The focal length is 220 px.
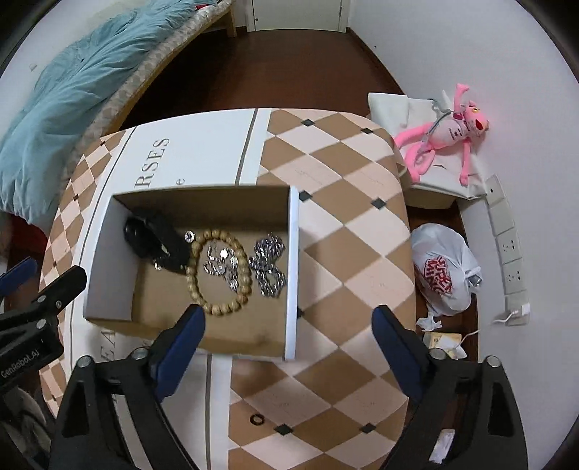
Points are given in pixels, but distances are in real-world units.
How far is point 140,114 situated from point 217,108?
0.545 m

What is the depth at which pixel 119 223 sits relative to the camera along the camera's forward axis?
0.176m

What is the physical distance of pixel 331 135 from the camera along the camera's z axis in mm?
267

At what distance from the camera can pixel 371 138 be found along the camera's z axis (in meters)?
0.266

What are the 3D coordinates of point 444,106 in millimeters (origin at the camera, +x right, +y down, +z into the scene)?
(559, -501, 529)

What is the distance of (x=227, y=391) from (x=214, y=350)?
8.6 centimetres

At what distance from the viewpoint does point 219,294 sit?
20.3 cm

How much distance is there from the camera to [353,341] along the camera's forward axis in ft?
0.623

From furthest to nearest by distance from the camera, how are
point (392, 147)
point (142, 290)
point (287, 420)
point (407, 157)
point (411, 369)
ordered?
point (407, 157)
point (392, 147)
point (142, 290)
point (287, 420)
point (411, 369)

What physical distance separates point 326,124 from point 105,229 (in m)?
0.295

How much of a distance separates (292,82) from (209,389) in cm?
133.2

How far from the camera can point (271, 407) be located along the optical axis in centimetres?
17.0

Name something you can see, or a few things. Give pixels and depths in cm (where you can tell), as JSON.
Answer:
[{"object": "small dark ring", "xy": [256, 419]}, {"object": "wooden bead bracelet", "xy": [216, 307]}, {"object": "pink plush toy", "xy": [452, 133], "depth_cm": 49.0}, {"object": "white plastic bag", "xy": [443, 271], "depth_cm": 46.5}, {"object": "open cardboard box", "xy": [293, 271], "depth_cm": 13.8}, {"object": "checkered cloth", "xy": [347, 217], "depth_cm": 22.9}]

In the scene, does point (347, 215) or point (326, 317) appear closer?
point (326, 317)

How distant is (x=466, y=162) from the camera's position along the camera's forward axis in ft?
1.655

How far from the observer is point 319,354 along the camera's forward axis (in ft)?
0.613

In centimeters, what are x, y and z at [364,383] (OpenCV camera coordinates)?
(7.3, 13.2, 17.6)

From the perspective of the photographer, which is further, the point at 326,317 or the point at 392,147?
the point at 392,147
